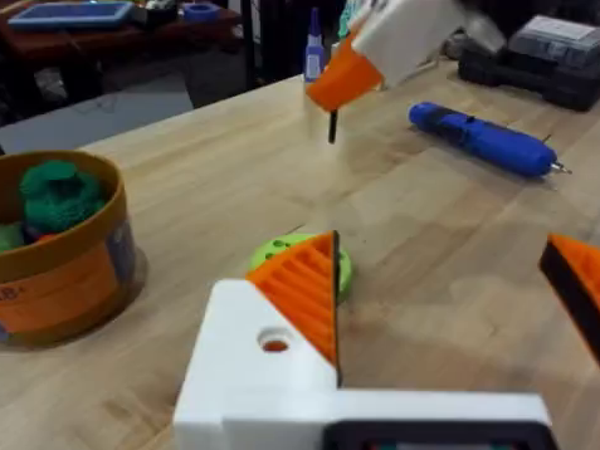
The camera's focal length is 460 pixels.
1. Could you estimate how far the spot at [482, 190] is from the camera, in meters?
Approximately 0.527 meters.
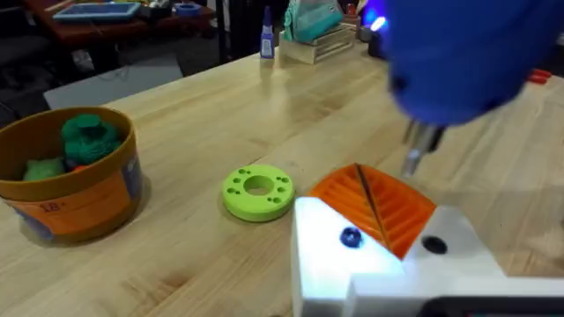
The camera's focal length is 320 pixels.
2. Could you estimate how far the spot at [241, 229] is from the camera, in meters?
Approximately 0.370 meters.
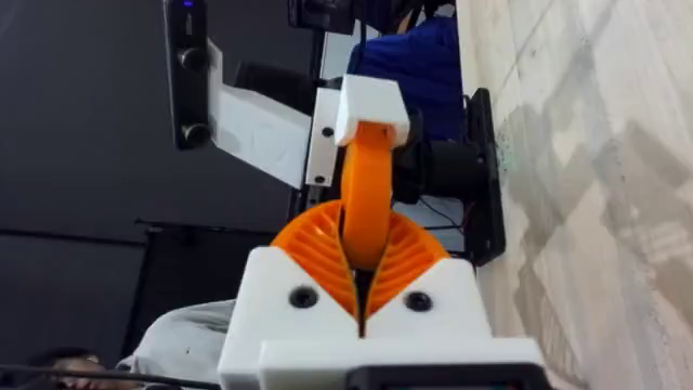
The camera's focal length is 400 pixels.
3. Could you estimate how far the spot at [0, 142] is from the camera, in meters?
Approximately 1.448 meters.
